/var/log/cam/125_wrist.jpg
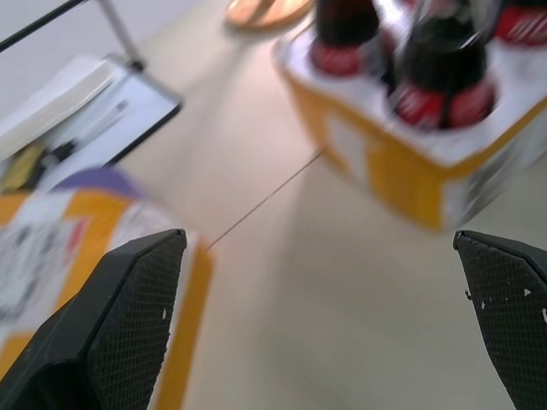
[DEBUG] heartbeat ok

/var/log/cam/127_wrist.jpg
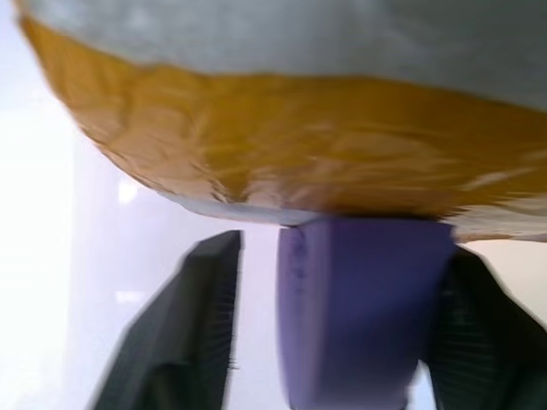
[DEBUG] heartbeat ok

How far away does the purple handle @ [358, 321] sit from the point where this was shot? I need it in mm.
The depth is 74mm.
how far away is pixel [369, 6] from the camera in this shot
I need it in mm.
About 38mm from the camera.
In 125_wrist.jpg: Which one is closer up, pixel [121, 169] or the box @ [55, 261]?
The box @ [55, 261] is closer.
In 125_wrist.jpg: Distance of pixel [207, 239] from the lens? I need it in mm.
Estimated at 341mm.
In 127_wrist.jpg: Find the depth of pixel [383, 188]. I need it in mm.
I'd say 61mm.
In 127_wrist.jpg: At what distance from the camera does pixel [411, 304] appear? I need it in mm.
Depth: 74mm.
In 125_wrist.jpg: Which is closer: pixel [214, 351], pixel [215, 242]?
The nearer one is pixel [214, 351].
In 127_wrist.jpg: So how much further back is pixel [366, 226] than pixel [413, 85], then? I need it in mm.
It's 30mm farther away.
